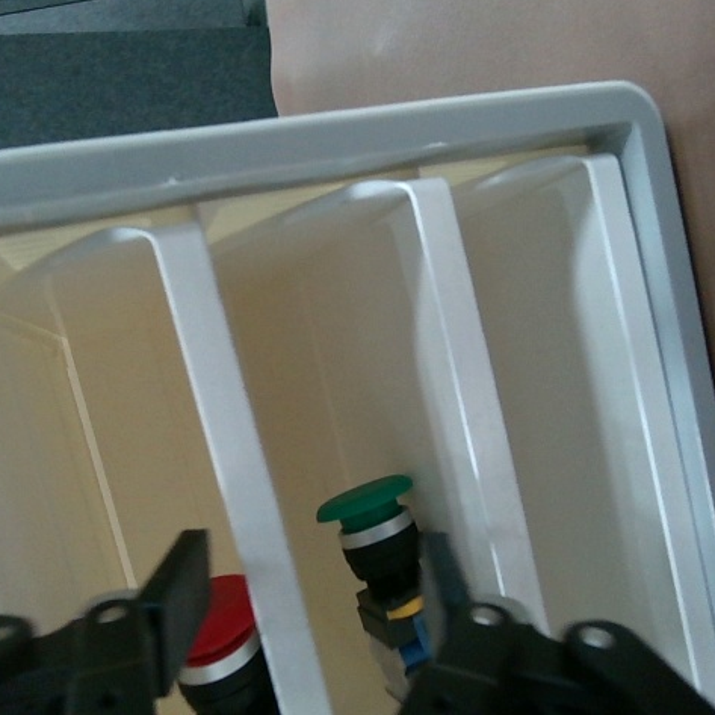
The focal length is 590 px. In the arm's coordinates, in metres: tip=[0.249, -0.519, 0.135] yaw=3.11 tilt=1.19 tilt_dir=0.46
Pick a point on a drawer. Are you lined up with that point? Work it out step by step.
Drawer: at (225, 383)
Where the gripper would land, going straight down: (621, 460)
Offset right in the image ≈ -0.016 m
Offset up in the image ≈ 0.061 m
Image right, in the arm's axes = (cos(yaw), sin(yaw)) = (cos(3.11), sin(3.11)) = (-1.000, 0.032)
Image up, in the arm's axes = (-sin(yaw), cos(yaw)) = (-0.032, -1.000)
Move = offset right · image right + offset up · image up = -0.016 · (-1.000, 0.032) + 0.061 · (-0.032, -1.000) = (0.014, -0.062) m
Goal = tip + move = (0.249, -0.519) + (0.014, -0.062) = (0.263, -0.581) m
Length of the move = √(0.014² + (-0.062)²) = 0.064 m
Lined up (within 0.02 m)? 0.064 ≥ 0.02, so no
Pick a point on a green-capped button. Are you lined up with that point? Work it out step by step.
Green-capped button: at (371, 513)
Where the gripper would land, going straight down: (621, 460)
Offset right in the image ≈ -0.030 m
Offset up in the image ≈ -0.017 m
Image right, in the arm's axes = (cos(yaw), sin(yaw)) = (cos(3.11), sin(3.11)) = (-1.000, 0.032)
Image up, in the arm's axes = (-sin(yaw), cos(yaw)) = (-0.032, -1.000)
Move = offset right · image right + offset up · image up = -0.030 · (-1.000, 0.032) + (-0.017) · (-0.032, -1.000) = (0.031, 0.016) m
Goal = tip + move = (0.249, -0.519) + (0.031, 0.016) = (0.280, -0.503) m
Length of the move = √(0.031² + 0.016²) = 0.035 m
Lined up (within 0.02 m)? 0.035 ≥ 0.02, so no
